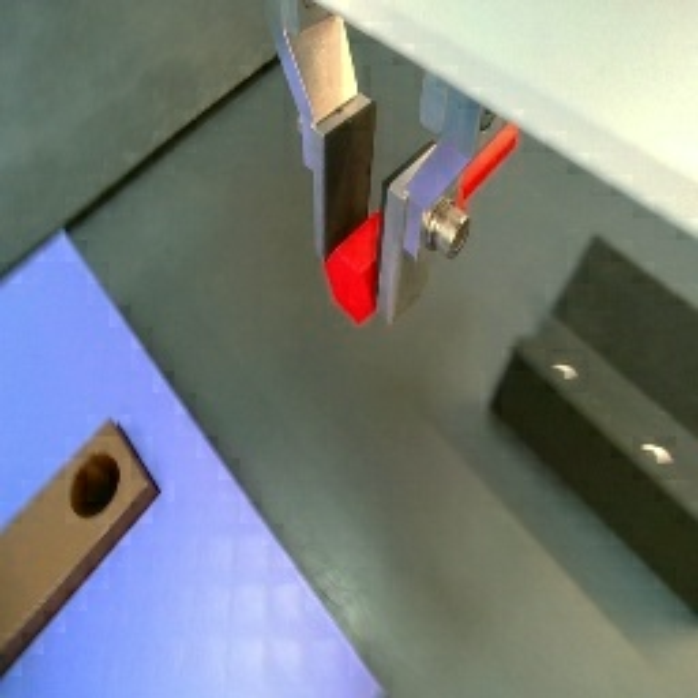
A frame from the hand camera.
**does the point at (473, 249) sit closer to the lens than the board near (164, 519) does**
no

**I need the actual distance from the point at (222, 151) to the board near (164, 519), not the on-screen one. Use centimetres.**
23 centimetres

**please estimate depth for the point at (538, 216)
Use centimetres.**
28 centimetres

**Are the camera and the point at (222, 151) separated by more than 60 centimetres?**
no

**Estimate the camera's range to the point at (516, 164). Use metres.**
0.30 metres

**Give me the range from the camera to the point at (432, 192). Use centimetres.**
11 centimetres

